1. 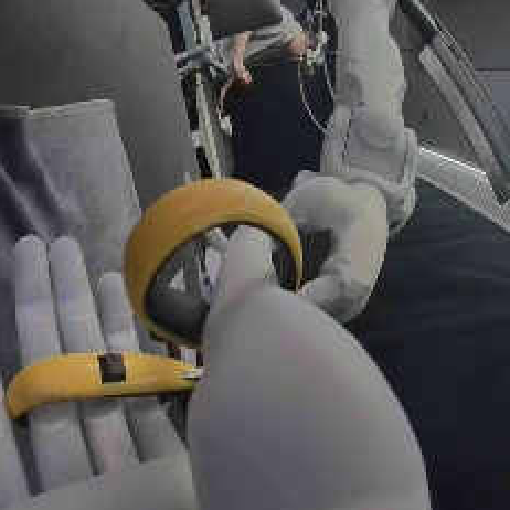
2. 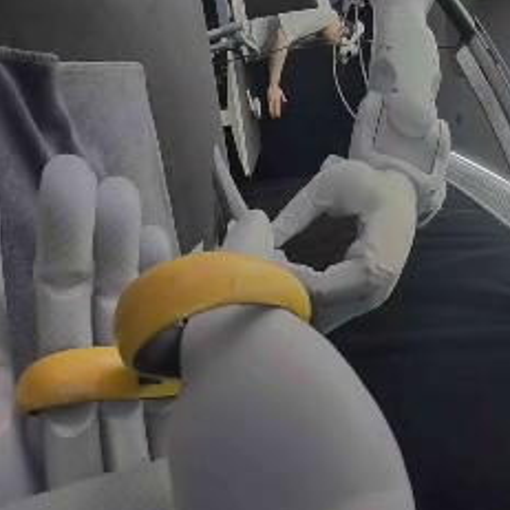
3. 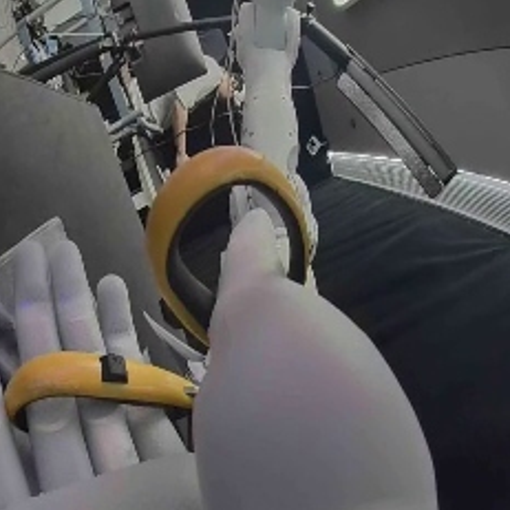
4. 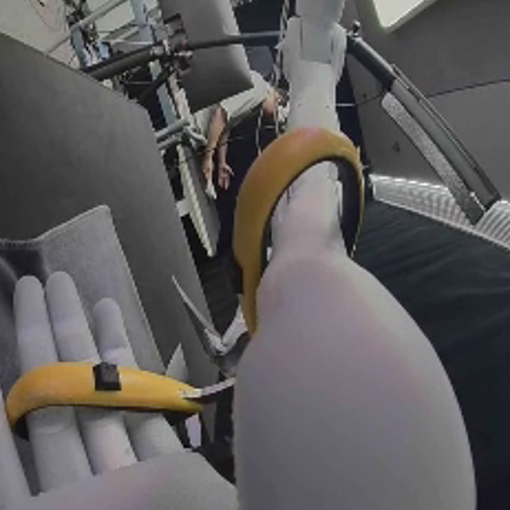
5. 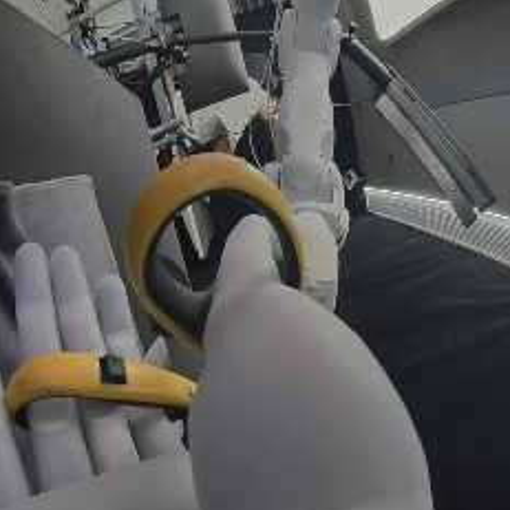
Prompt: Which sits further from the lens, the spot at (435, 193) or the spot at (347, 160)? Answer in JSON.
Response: {"estimate": "spot at (347, 160)"}

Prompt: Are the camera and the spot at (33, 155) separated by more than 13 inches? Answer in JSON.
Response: {"estimate": false}

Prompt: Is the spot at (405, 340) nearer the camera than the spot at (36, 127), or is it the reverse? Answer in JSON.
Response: {"estimate": "spot at (36, 127)"}

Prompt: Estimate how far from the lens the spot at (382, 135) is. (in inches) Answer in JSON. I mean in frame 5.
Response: {"estimate_in": 86.1}

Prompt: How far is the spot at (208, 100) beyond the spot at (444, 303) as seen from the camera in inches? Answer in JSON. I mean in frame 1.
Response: {"estimate_in": 15.9}

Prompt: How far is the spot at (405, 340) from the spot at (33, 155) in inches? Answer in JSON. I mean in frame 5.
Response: {"estimate_in": 52.7}

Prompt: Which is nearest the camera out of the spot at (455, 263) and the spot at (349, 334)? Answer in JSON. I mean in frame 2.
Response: {"estimate": "spot at (349, 334)"}

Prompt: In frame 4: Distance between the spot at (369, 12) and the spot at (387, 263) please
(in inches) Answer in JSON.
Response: {"estimate_in": 57.8}

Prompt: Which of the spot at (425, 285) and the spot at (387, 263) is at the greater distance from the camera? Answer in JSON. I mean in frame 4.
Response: {"estimate": "spot at (387, 263)"}

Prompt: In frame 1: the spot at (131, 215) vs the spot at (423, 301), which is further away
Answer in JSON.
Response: {"estimate": "spot at (423, 301)"}

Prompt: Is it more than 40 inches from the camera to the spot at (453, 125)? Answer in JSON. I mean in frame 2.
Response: {"estimate": true}

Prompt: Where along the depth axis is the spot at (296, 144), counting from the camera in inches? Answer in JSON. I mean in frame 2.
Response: {"estimate_in": 90.1}

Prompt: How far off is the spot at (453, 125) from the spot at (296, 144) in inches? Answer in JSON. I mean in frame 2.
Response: {"estimate_in": 47.0}

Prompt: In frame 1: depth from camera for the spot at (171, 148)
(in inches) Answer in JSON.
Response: {"estimate_in": 20.6}

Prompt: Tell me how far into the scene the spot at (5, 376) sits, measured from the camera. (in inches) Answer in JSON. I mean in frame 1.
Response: {"estimate_in": 4.7}

